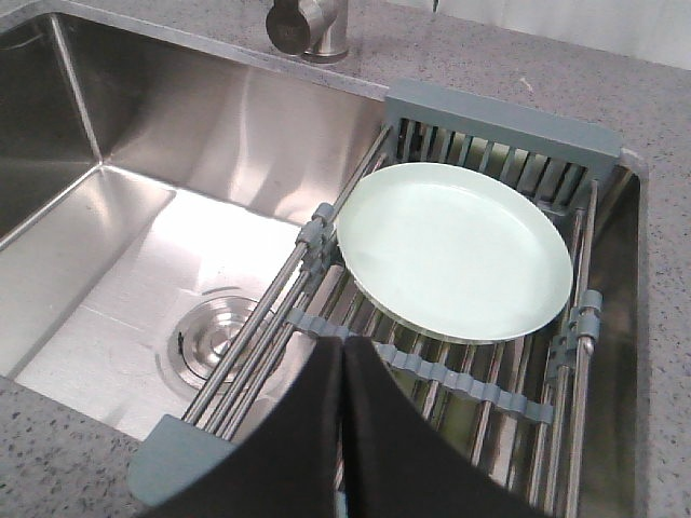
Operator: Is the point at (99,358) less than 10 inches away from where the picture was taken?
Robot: no
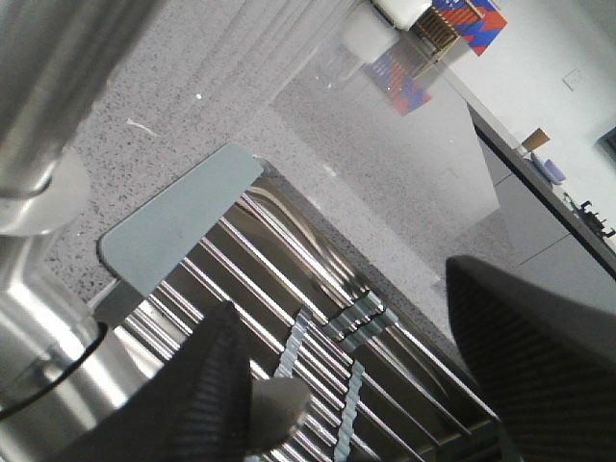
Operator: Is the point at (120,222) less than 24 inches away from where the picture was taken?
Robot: yes
